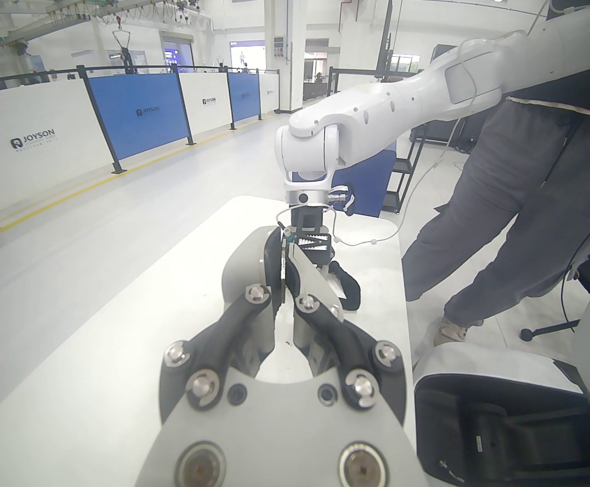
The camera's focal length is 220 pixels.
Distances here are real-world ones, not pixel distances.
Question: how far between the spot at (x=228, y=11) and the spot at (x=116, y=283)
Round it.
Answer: 727 centimeters

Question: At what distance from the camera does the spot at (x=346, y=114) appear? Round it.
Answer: 31 centimeters

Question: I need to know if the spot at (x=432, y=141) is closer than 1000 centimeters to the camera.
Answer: yes

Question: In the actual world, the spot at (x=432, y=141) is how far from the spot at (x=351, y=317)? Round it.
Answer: 518 centimeters

